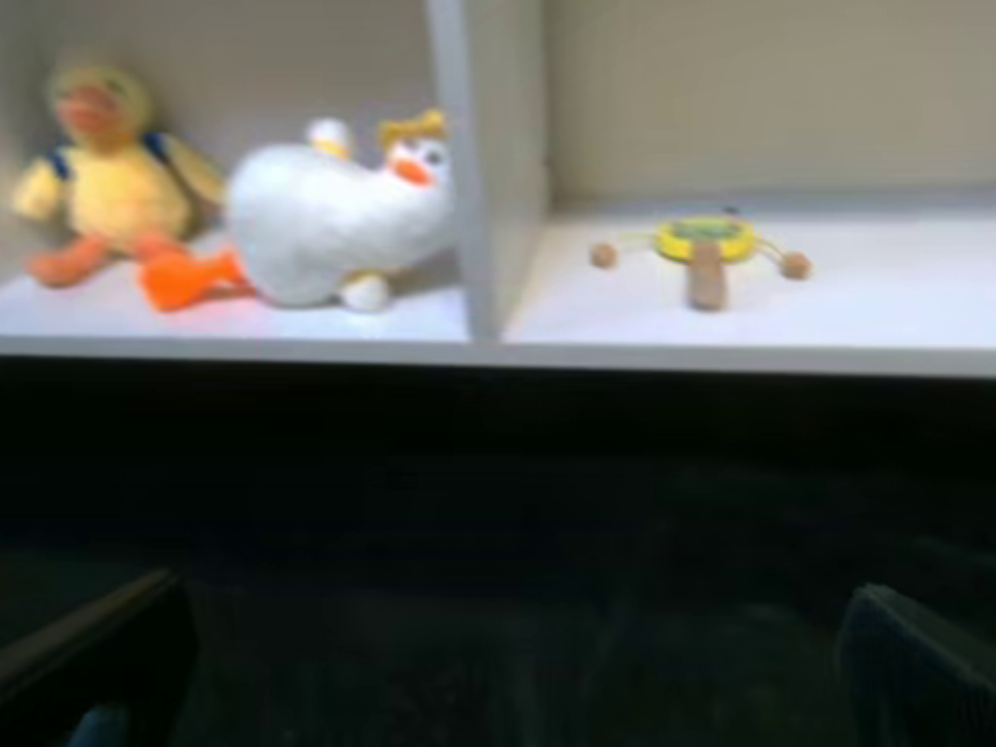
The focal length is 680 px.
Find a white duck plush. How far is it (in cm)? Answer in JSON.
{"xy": [335, 220], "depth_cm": 30.7}
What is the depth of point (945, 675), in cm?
7.6
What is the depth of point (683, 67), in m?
0.399
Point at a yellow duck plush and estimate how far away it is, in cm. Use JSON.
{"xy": [113, 177], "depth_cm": 39.7}
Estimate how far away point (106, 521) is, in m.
0.348
